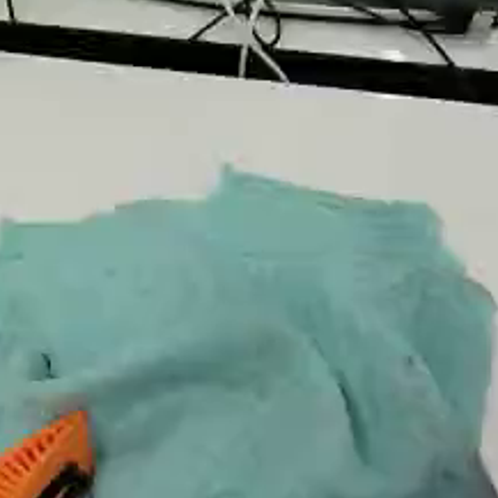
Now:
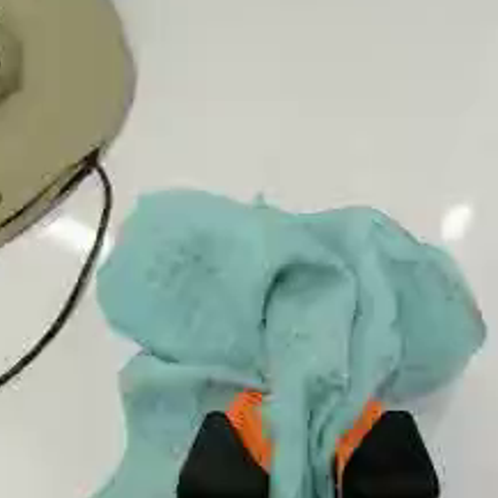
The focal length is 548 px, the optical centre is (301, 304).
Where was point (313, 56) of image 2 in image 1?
out of view
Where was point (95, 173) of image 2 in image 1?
out of view
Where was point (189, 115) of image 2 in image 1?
out of view
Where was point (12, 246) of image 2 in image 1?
out of view
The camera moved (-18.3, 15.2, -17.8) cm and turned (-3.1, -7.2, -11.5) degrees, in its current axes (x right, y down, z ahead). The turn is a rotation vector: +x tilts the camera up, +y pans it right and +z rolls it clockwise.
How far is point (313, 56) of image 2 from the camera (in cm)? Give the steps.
Match in image 1: out of view, so can't triangulate
Depth by eye ≈ 43.8 cm
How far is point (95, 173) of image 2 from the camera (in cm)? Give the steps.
Match in image 1: out of view, so can't triangulate
Depth by eye ≈ 37.2 cm
